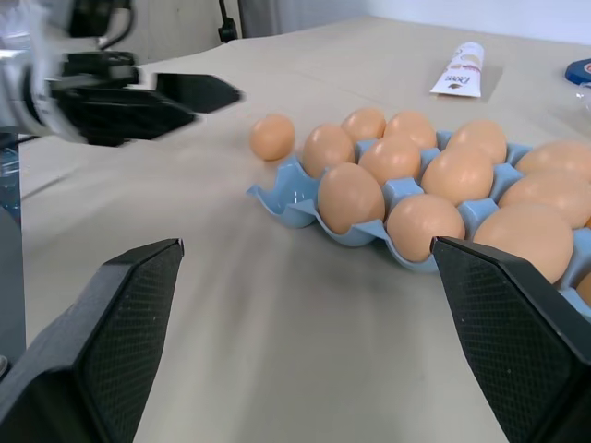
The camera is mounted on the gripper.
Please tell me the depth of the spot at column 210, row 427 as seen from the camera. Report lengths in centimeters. 15.9 cm
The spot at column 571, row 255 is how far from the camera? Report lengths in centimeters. 18.0 cm
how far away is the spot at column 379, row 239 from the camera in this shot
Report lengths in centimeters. 24.9 cm
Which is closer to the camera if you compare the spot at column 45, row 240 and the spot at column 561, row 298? The spot at column 561, row 298
